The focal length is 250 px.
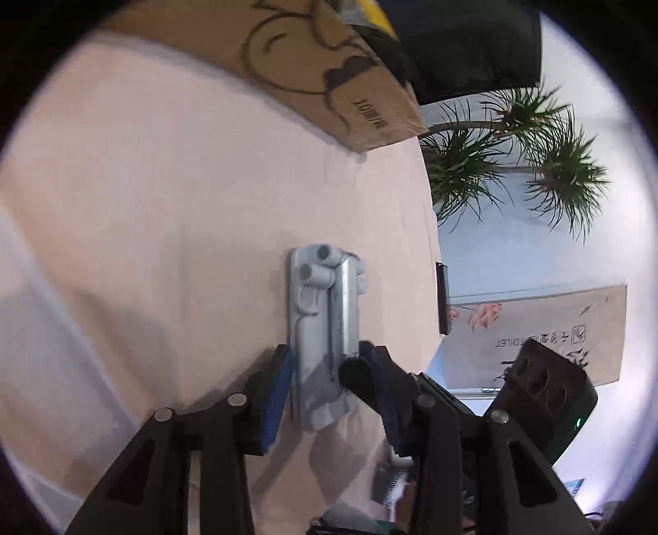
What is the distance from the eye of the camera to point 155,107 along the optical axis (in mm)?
75

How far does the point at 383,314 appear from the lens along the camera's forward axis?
0.889ft

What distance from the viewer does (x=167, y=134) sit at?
83 mm

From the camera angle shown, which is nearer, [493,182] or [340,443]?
[340,443]

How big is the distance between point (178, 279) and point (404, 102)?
0.188m

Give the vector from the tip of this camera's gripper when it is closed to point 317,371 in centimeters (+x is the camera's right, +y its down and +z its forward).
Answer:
(-0.6, 1.5, 0.3)

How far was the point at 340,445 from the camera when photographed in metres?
0.176

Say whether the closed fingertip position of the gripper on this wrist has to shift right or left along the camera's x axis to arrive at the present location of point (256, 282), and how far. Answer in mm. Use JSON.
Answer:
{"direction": "left", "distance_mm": 37}

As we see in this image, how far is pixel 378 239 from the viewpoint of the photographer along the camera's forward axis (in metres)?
0.278

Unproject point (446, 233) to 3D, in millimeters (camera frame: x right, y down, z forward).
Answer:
(792, -317, 1577)

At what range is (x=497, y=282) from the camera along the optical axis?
4.938ft

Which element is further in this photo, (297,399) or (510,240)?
(510,240)

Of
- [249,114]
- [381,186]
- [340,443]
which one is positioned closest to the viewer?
[249,114]

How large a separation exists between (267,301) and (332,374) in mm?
55

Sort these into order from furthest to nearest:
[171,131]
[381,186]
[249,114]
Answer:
[381,186] > [249,114] > [171,131]

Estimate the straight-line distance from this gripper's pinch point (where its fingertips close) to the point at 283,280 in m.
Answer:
0.045

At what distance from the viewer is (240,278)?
0.118m

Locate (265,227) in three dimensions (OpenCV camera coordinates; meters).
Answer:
(-0.035, -0.029, 0.135)

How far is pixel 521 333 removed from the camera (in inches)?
57.62

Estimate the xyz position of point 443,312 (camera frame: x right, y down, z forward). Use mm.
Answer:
(280, 78, 578)

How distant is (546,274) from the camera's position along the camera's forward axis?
130.2 cm

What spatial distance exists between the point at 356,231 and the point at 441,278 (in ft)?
1.384

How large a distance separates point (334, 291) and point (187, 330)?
83 mm

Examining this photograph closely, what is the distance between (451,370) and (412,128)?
205.0 cm

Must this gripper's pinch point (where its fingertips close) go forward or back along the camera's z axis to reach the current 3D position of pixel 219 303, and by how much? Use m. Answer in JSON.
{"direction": "back", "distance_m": 0.025}

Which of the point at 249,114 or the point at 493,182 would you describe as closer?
the point at 249,114

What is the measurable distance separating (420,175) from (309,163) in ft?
1.707
